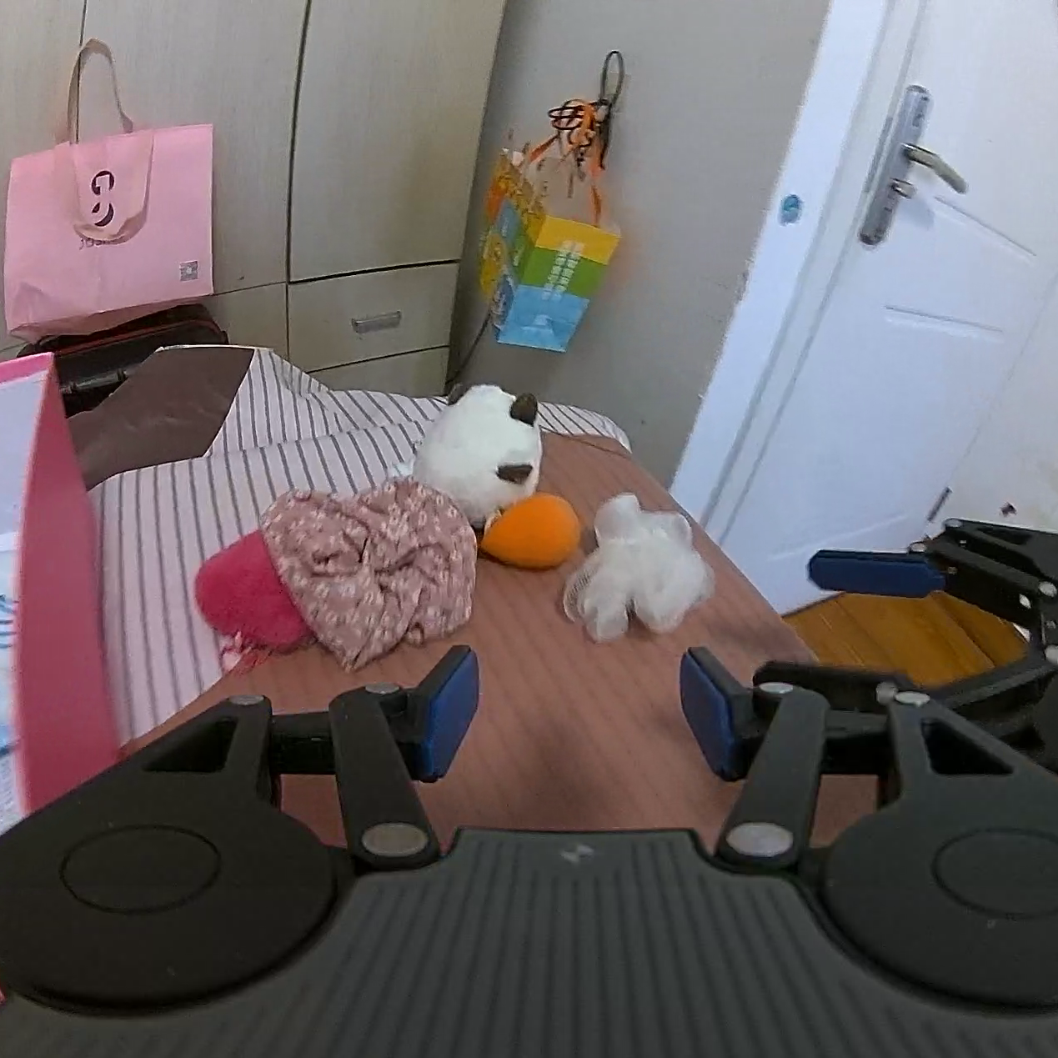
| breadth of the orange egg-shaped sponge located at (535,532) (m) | 0.05 |
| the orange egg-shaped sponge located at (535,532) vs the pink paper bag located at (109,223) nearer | orange egg-shaped sponge |
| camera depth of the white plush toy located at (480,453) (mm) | 331 |
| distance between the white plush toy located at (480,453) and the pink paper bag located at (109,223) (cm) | 71 |
